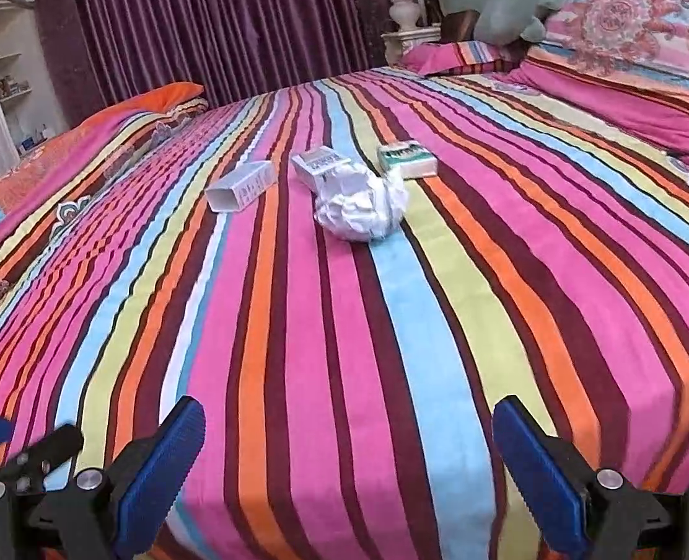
Operator: Work out how far the spot at (52, 131) is from the camera's viewpoint.
a. 10.333m
b. 1.147m
c. 2.387m
d. 4.967m
Robot: c
Operator: The spot at (70, 517) is how far from the spot at (632, 76)?
a. 0.772m
b. 0.469m
Robot: a
Operator: How far off is the spot at (528, 302) from the spot at (281, 95)?
a. 1.337m
b. 2.288m
c. 0.781m
Robot: a
Operator: Camera distance of the spot at (632, 76)?
a. 0.433m
b. 0.892m
Robot: a
